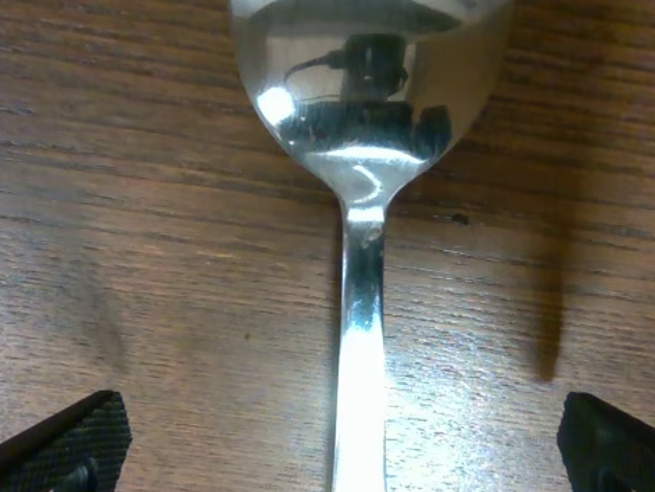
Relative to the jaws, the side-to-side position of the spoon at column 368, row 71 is 0.5 centimetres to the right.
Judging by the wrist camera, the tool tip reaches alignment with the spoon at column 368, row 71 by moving up.
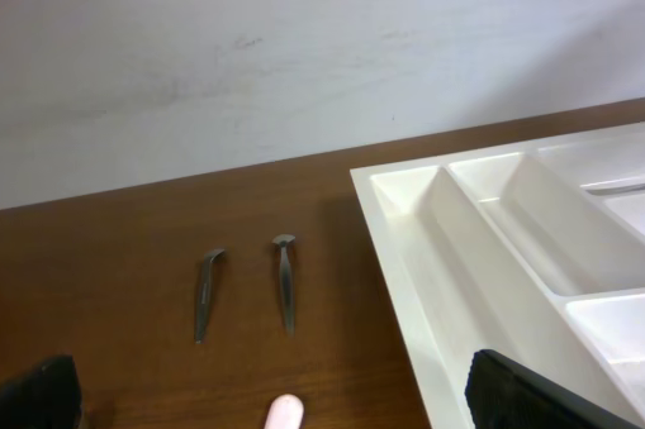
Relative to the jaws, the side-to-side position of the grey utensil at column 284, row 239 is 0.8 centimetres to the right.
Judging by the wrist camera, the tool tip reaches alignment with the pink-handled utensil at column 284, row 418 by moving down.
